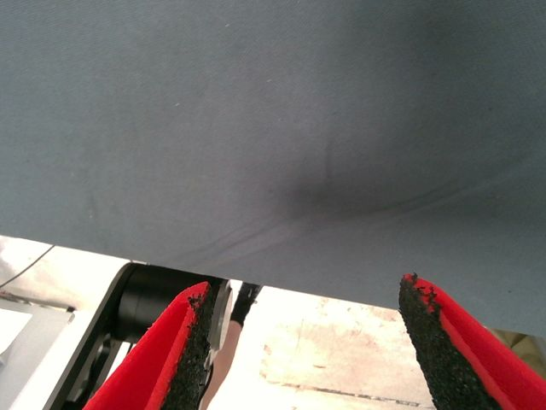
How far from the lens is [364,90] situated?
130 mm

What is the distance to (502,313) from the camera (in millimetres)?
203

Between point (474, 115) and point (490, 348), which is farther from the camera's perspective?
point (474, 115)

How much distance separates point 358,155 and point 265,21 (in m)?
0.067

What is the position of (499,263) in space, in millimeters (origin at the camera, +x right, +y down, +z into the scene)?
(122, 34, 178)

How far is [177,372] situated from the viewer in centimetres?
6.5

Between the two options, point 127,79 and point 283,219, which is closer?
point 127,79

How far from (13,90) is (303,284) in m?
0.180

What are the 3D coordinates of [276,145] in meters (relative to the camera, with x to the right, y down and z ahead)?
(-0.001, -0.025, 0.149)

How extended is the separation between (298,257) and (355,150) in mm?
75

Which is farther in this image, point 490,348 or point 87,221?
point 87,221

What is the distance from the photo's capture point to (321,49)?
123mm

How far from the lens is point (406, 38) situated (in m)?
0.117

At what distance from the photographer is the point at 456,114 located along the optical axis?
0.132 metres

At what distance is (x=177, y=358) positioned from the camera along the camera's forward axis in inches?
2.60

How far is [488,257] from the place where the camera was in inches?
6.95

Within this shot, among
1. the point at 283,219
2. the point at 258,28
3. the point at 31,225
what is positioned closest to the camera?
the point at 258,28

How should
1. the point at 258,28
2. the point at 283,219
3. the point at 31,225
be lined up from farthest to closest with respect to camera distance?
1. the point at 31,225
2. the point at 283,219
3. the point at 258,28

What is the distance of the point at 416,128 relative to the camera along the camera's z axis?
0.451 feet

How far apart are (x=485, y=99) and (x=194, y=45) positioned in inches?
4.55

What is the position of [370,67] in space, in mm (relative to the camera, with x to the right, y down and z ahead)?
(35, -51, 124)

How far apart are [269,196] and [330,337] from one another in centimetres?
181.9

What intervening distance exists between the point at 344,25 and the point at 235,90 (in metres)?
0.048
